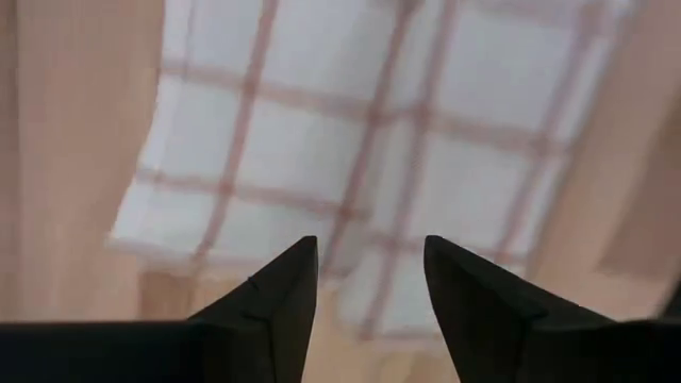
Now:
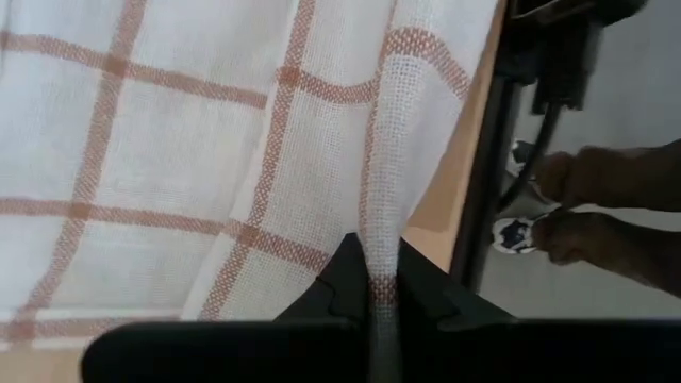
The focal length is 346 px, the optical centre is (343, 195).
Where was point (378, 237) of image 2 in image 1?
moved
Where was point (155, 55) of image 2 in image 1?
[430, 194]
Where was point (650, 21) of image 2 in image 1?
out of view
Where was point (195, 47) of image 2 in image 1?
[456, 187]
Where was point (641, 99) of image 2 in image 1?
out of view
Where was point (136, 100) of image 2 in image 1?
[416, 223]
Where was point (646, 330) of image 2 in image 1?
on the gripper
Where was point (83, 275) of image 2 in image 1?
[382, 329]
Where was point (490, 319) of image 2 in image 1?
on the gripper
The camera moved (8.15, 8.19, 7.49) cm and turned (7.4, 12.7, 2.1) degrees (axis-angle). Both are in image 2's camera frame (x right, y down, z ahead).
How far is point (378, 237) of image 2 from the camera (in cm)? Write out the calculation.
In image 1: it moved, so can't triangulate
Depth by eye ≈ 8.6 cm
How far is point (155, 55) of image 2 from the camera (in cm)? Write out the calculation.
In image 1: (430, 194)
Lens distortion: small
With the camera's turn undone = (430, 194) rotated by (-7.4, -12.7, -2.1) degrees = (353, 237)
Shift in x = 353 - 155 = 198 px
Pixels from centre = 353 - 343 = 10 px
Depth = (focal length × move right - pixels from centre × move ahead) / shift = (346 × 8.15 - 10 × 7.49) / 198 = (2819.9 - 74.9) / 198 = 2745 / 198 = 13.9 cm
